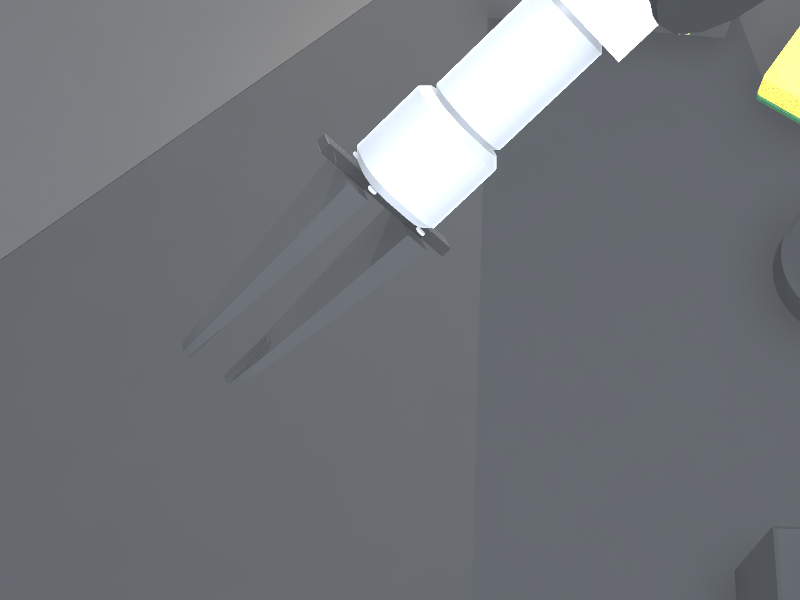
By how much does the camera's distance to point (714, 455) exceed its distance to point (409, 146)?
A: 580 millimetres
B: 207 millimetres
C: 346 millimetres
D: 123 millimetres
C
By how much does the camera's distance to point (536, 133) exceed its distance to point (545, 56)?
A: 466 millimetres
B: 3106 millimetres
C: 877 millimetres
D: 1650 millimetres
A
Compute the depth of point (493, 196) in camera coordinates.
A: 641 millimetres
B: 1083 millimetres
B
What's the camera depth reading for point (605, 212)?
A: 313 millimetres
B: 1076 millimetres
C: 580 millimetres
B
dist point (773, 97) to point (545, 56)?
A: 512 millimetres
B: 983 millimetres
A
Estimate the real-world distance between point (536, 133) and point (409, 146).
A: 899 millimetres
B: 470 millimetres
B
